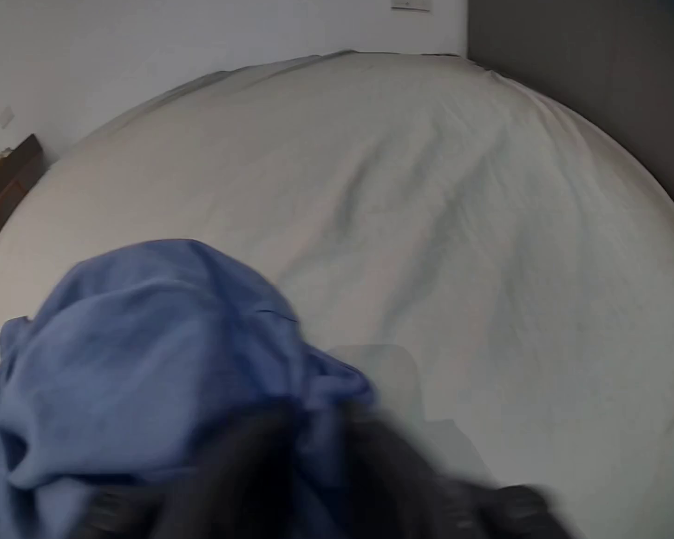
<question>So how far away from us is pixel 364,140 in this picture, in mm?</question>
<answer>Somewhere near 266 millimetres.</answer>
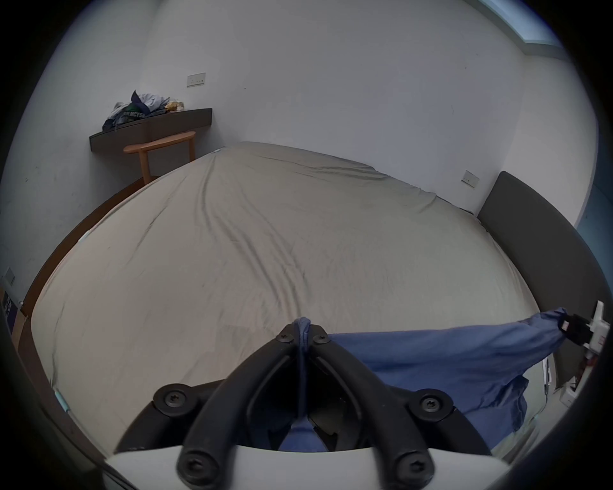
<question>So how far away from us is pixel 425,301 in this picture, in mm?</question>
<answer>Somewhere near 348 millimetres.</answer>
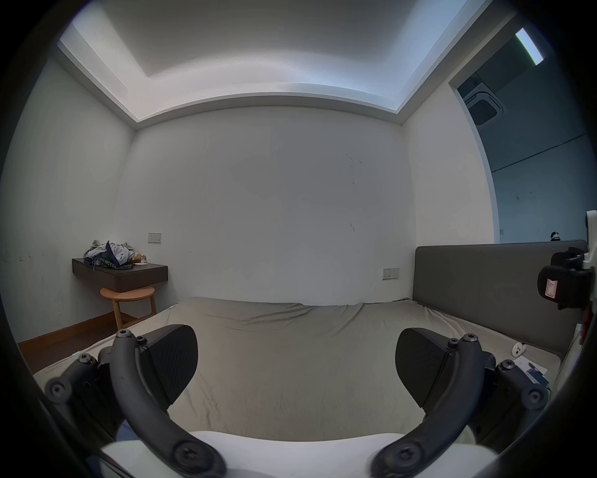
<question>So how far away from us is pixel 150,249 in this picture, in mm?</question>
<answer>Somewhere near 1312 millimetres.</answer>
